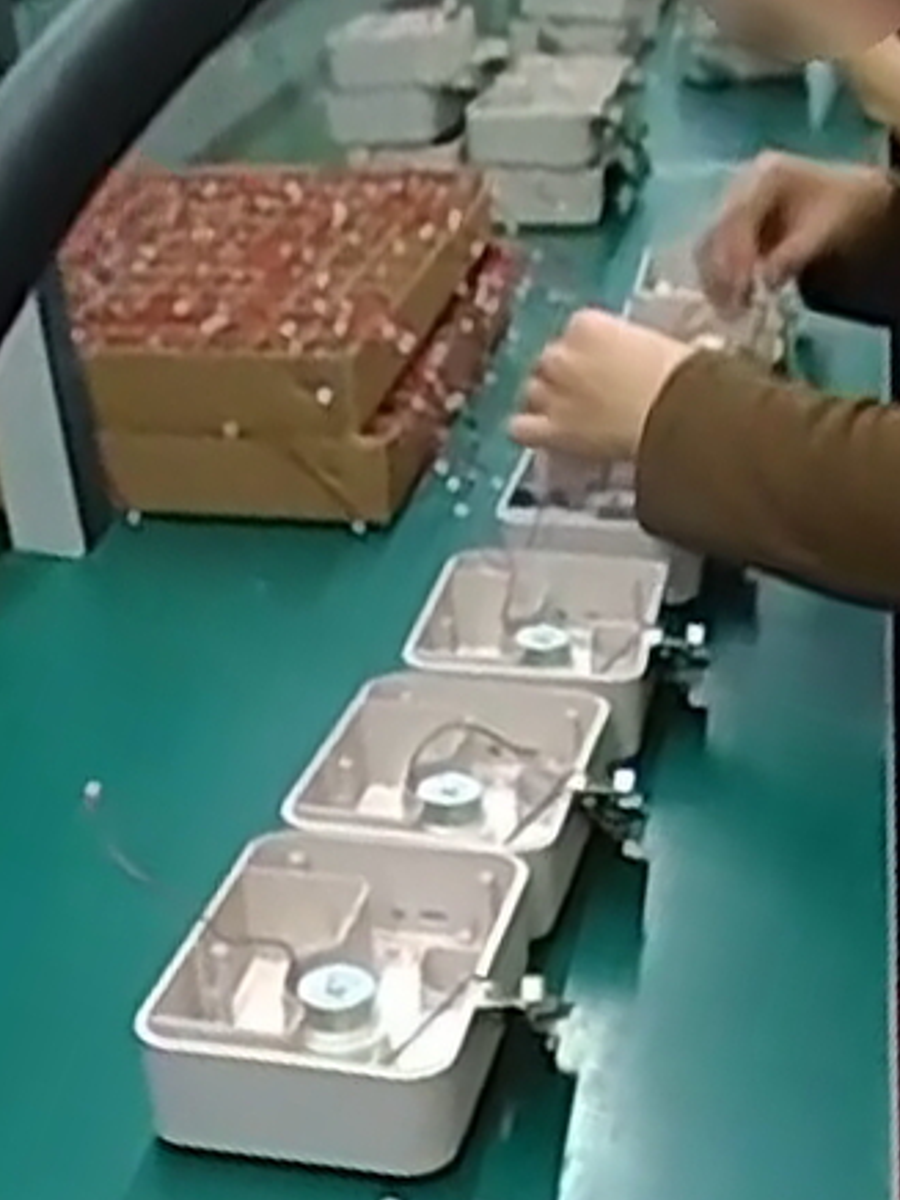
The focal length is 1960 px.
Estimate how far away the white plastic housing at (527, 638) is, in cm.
83.9
